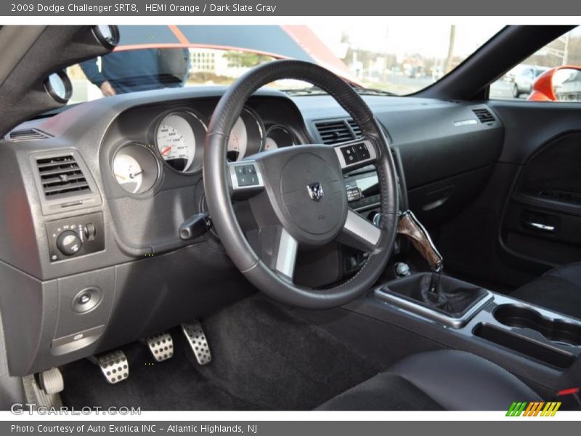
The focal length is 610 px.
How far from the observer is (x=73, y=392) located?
83.5 inches

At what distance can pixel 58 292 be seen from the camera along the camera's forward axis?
5.19 feet

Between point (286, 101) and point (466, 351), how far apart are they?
0.97m

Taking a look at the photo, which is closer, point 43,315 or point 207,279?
point 43,315

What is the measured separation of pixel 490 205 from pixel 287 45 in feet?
5.47

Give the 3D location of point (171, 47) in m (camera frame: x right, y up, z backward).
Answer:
(-0.43, 0.61, -2.18)

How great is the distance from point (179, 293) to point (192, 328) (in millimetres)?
455

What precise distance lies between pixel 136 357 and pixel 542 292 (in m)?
1.53

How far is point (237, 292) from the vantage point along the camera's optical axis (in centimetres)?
213

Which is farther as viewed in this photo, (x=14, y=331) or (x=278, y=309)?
(x=278, y=309)

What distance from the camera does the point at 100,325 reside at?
5.78ft

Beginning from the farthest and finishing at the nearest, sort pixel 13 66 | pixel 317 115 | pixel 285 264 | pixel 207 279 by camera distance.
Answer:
pixel 317 115, pixel 207 279, pixel 285 264, pixel 13 66

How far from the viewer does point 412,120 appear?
2822 mm

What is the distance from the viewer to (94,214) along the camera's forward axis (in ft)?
5.19

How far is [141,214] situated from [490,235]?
214 centimetres

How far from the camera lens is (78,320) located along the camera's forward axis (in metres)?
1.69

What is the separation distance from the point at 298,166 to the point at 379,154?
1.15 feet

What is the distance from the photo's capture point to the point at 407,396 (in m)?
1.41

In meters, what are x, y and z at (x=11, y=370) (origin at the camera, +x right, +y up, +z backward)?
(-0.81, -0.45, -1.76)

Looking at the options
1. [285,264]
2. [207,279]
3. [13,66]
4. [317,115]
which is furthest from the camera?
[317,115]

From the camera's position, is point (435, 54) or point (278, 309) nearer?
point (278, 309)

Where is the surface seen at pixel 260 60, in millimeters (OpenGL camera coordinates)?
(-91, 476, -1836)

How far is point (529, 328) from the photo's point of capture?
72.1 inches
